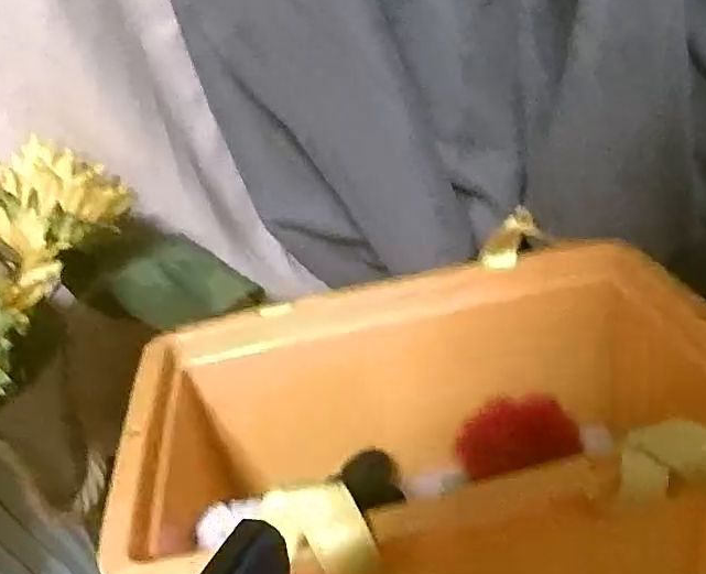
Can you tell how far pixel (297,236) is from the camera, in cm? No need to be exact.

54 cm.

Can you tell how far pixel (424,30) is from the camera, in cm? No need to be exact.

39 cm.

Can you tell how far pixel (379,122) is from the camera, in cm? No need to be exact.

41 cm.

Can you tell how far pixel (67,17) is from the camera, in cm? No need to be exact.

37 cm.

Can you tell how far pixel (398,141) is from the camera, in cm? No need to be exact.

42 cm.

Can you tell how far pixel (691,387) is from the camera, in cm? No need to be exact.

30 cm.

